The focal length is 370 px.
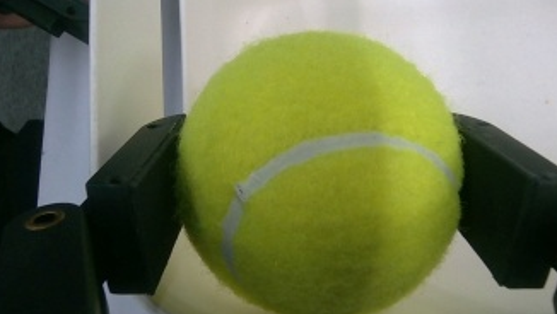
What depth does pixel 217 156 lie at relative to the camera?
0.076 metres

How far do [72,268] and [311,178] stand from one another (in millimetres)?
42

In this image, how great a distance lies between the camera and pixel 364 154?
71mm

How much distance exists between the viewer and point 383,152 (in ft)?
0.234

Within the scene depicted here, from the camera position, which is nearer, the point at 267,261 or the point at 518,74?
the point at 267,261

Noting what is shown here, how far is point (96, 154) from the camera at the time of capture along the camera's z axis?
80 millimetres

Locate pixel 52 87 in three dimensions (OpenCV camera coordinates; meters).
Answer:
(-0.158, -0.048, 0.259)

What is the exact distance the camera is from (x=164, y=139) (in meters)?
0.088

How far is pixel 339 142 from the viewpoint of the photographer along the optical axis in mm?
71

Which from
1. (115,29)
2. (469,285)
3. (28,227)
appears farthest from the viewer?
(469,285)

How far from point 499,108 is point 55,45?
301 mm

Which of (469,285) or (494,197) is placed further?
(469,285)

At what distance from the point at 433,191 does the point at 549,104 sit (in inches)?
7.82

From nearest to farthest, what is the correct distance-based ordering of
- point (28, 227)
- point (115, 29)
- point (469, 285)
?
point (28, 227), point (115, 29), point (469, 285)

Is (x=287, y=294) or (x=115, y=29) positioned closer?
(x=287, y=294)

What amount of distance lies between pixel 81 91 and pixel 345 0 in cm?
18.9

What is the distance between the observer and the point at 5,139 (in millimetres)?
393

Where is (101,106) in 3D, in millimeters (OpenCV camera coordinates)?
(-44, -13, 93)

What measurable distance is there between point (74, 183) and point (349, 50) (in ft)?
0.735

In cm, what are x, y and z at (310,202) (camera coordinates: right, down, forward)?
(0.6, 0.9, 7.1)

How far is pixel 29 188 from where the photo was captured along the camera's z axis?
0.363 meters

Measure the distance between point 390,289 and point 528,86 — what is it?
0.207 m

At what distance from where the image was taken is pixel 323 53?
7.8 centimetres
